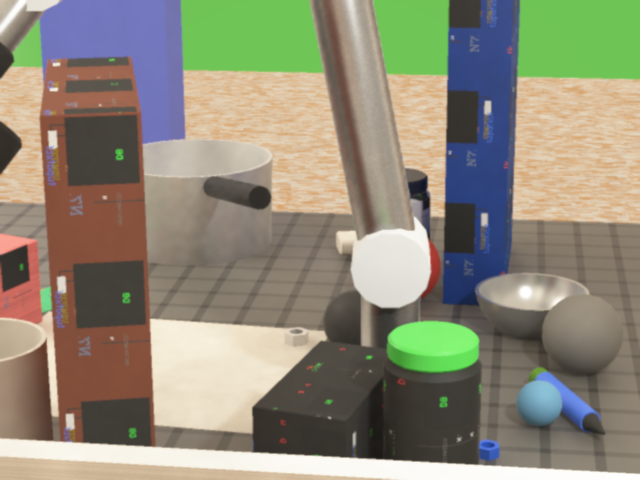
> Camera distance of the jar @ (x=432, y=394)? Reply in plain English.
95.4 centimeters or so.
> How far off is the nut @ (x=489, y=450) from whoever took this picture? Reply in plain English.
Looks like 105.7 centimeters.
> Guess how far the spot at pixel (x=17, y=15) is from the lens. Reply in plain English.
Its depth is about 114.1 centimeters.
